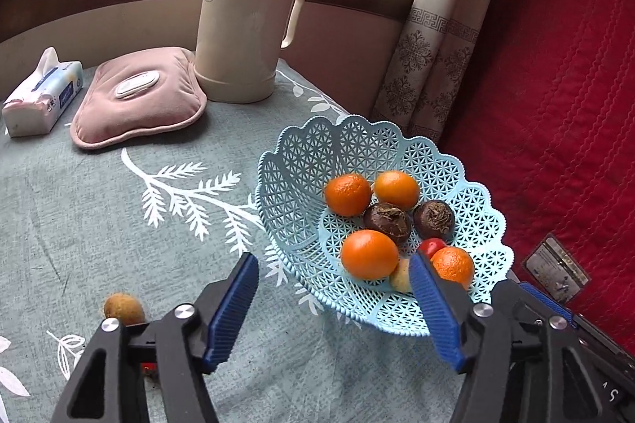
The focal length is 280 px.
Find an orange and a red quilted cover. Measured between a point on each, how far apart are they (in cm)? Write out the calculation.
Orange: at (370, 255), depth ≈ 18.5 cm
Red quilted cover: at (562, 160), depth ≈ 68.8 cm
Gap in the image plane ≈ 75.0 cm
Depth gap = 68.8 - 18.5 = 50.3 cm
Total distance = sqrt(gap in the image plane^2 + depth gap^2) = sqrt(75.0^2 + 50.3^2) = 90.3 cm
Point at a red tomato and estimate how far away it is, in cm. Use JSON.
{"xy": [429, 245], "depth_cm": 21.8}
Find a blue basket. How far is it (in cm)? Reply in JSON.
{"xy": [317, 152], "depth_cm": 25.9}
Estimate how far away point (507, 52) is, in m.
0.762
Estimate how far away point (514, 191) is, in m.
0.835
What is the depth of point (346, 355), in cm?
15.7
